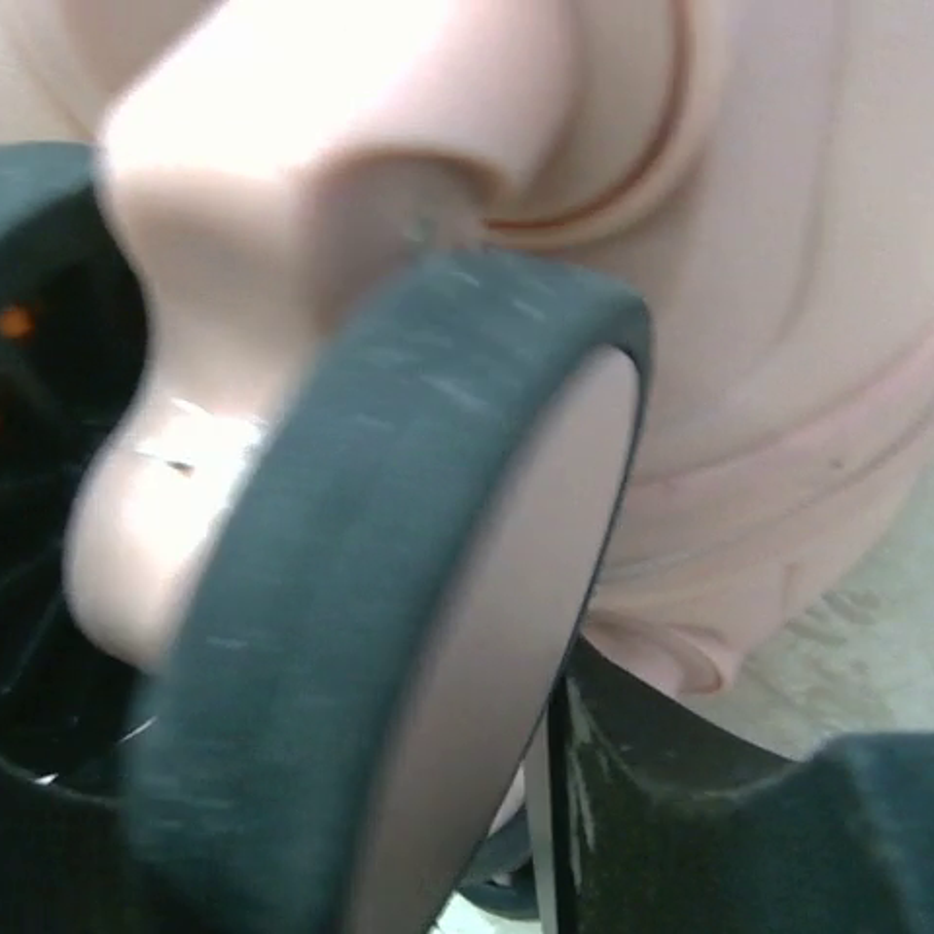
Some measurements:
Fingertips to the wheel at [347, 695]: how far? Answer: 9.7 centimetres
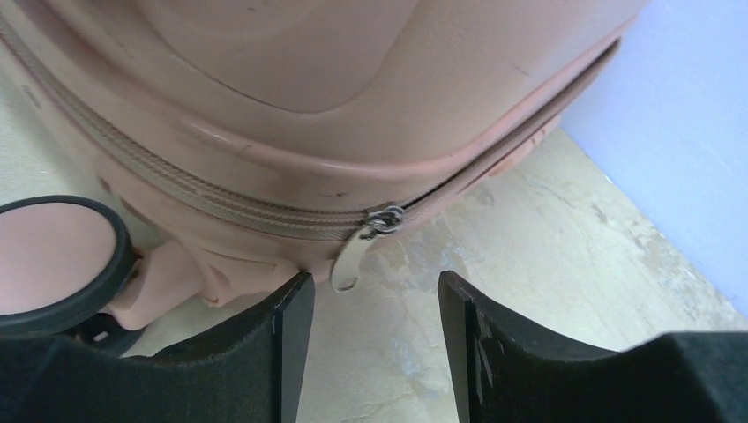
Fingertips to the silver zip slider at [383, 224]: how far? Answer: 4.4 centimetres
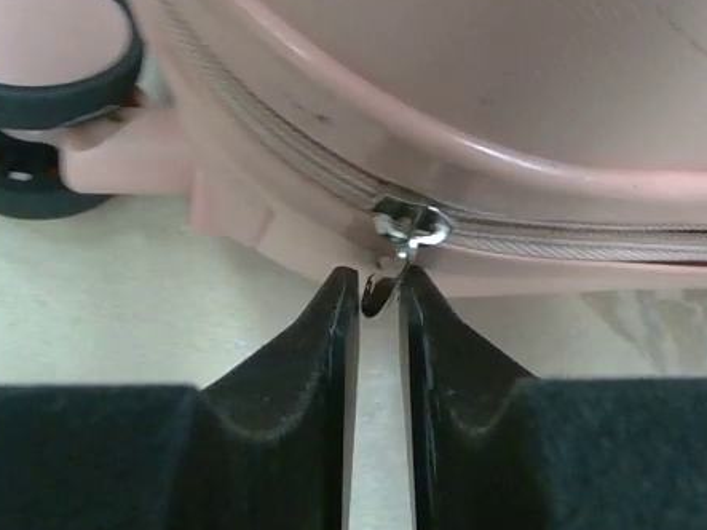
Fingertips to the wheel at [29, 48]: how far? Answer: 10.2 centimetres
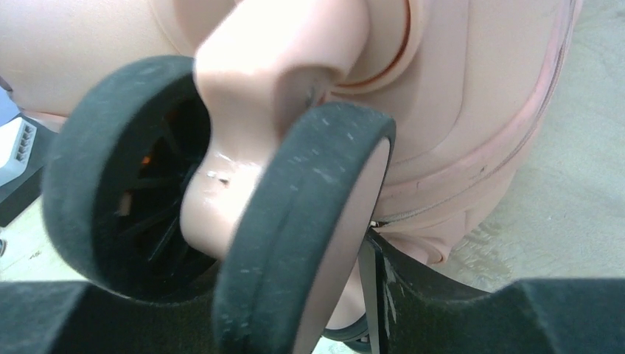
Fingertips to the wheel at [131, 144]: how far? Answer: 9.6 centimetres
